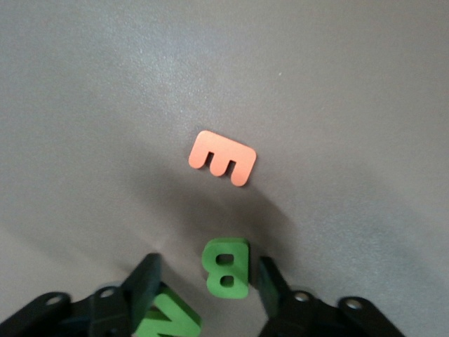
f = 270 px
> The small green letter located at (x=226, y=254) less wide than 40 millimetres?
Yes
